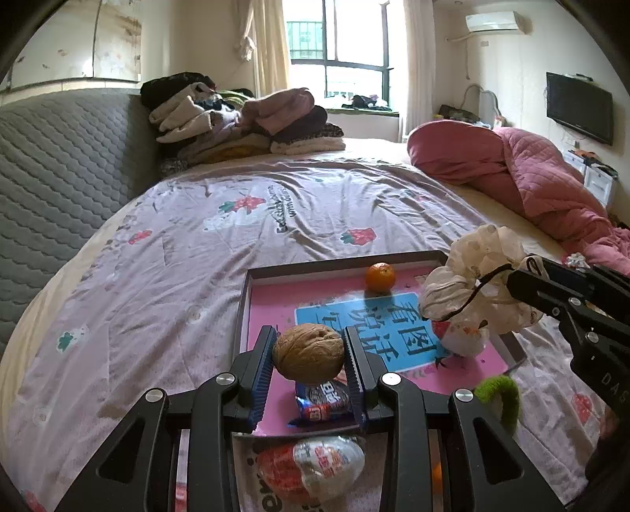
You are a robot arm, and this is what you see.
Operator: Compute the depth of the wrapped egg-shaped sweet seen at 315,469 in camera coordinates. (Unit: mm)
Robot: 118
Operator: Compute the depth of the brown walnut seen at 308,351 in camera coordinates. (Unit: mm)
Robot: 96
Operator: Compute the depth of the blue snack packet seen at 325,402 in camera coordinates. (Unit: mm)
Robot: 177
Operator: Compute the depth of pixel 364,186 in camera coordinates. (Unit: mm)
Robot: 624
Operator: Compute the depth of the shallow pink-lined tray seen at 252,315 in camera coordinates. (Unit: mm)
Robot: 294
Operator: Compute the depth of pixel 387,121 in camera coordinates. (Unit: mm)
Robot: 2438
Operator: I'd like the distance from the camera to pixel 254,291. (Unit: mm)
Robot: 329
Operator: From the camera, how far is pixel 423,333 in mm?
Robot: 258
